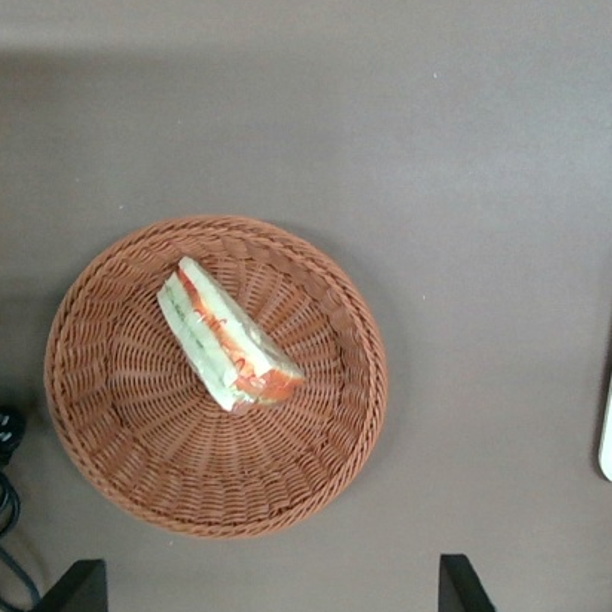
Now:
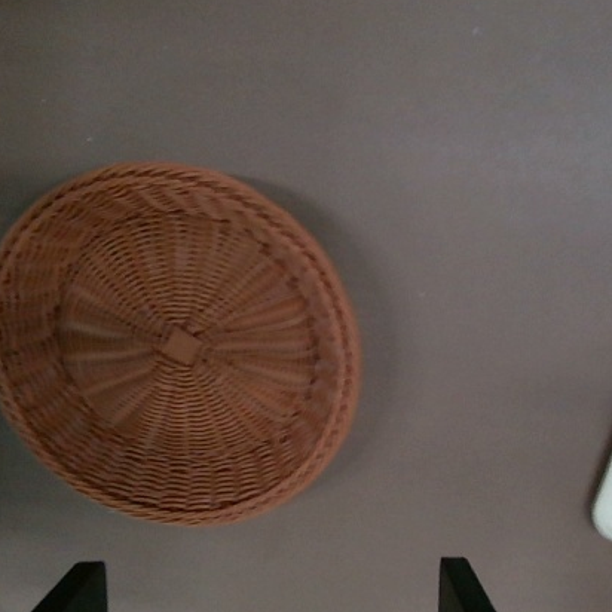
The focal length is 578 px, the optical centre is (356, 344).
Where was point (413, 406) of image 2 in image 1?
[431, 396]
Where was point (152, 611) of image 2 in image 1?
out of view
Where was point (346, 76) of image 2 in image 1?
[335, 125]
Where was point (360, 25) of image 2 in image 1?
[341, 83]
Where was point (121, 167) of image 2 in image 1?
[160, 224]
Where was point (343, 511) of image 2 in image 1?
[383, 504]
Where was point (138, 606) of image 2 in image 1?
out of view
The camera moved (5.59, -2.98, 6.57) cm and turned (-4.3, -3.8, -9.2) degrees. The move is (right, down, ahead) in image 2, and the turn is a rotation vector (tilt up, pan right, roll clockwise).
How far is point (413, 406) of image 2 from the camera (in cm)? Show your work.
In image 1: (431, 396)
Lens distortion: small
Without the rotation = (431, 396) rotated by (4.3, 3.8, 9.2) degrees = (464, 367)
Parallax in x = 464 - 413 = 51 px
Pixels from centre = 464 - 356 = 108 px
Depth = (focal length * move right - pixels from centre * move ahead) / parallax = (578 * 5.59 - 108 * 6.57) / 51 = (3231.02 - 709.56) / 51 = 2521.46 / 51 = 49.4 cm
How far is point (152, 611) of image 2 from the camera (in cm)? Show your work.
In image 1: out of view, so can't triangulate
Depth ~ 57.5 cm
